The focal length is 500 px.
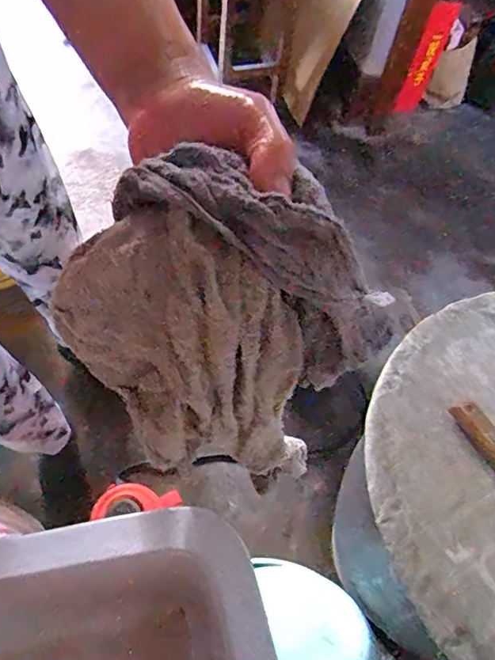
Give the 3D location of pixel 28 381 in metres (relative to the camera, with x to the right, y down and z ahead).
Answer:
(-0.393, 0.092, 0.887)

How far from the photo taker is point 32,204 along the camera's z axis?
671mm

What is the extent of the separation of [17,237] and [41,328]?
603mm

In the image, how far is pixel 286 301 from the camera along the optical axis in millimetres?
242

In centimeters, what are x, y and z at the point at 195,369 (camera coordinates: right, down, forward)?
(-2.7, 2.0, 25.3)

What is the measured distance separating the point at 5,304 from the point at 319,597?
3.149 feet

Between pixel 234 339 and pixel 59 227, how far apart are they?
1.991ft

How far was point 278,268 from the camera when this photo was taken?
23.1 cm

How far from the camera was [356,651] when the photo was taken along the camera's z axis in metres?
0.739

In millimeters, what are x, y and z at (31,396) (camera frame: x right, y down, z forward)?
(-395, 122, 901)

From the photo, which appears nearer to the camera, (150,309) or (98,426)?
(150,309)

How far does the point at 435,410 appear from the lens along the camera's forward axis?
1.968 feet

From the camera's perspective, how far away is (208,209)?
0.755 ft

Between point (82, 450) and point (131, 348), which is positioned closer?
point (131, 348)

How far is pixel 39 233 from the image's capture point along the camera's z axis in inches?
28.37

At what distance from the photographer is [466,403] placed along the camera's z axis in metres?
0.601

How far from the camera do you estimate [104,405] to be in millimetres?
1216

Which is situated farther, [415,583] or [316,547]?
[316,547]

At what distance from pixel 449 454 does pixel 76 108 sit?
1607mm

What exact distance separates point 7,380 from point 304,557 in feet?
2.322

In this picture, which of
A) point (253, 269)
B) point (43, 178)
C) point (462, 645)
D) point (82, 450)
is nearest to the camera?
point (253, 269)

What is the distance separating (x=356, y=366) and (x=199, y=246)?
527mm

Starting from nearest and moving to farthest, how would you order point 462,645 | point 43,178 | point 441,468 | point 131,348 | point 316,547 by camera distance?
point 131,348 → point 462,645 → point 441,468 → point 43,178 → point 316,547
